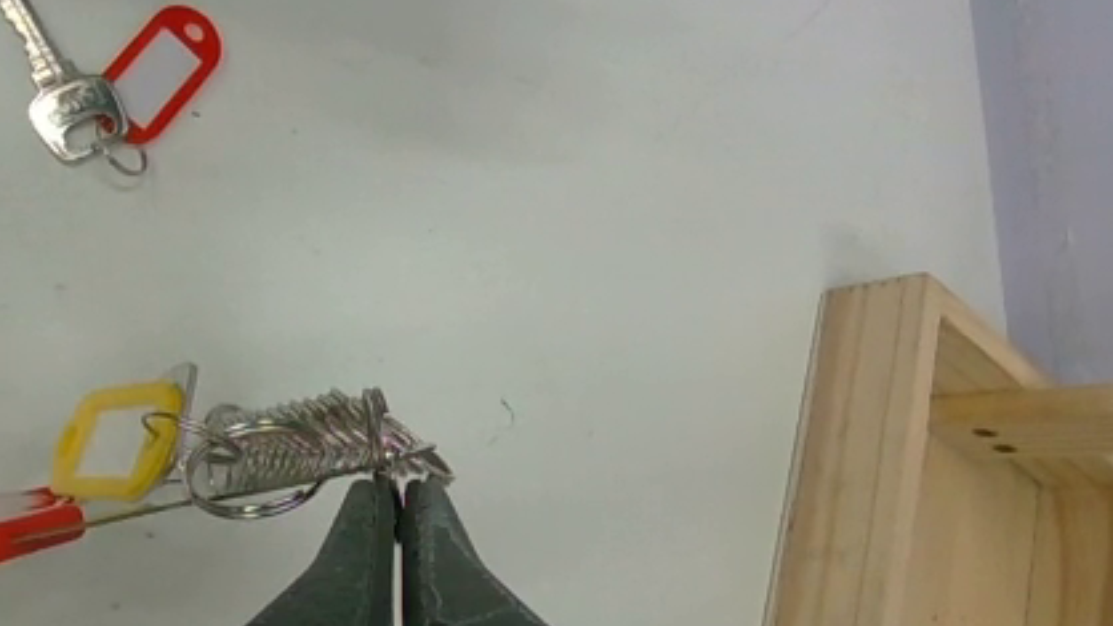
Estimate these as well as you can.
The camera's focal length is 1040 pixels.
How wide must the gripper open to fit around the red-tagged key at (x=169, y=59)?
2.2 cm
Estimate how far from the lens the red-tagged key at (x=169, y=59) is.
29.7 cm
